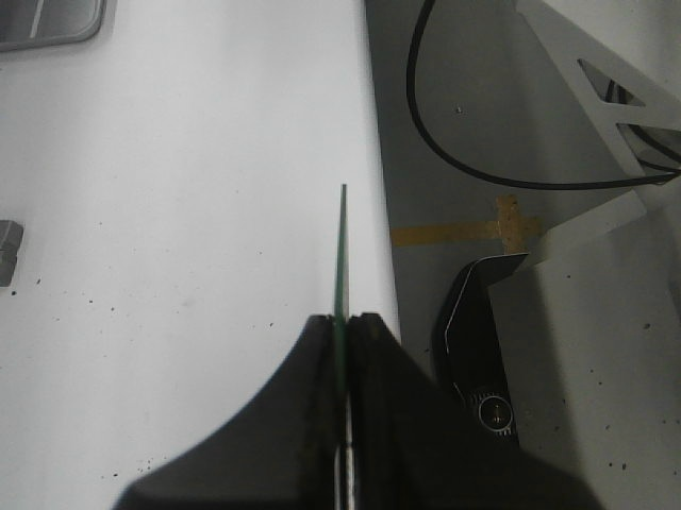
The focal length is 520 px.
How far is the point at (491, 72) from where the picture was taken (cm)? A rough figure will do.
Around 118 centimeters.
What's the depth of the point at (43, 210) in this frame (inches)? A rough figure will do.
Close to 13 inches.
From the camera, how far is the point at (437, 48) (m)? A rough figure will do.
1.23 meters from the camera.
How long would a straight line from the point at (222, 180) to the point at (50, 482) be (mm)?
Somewhere around 179 millimeters.
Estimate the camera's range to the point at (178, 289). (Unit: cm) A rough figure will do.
It's roughly 29 centimeters from the lens.
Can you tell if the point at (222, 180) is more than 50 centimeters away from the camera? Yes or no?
No.
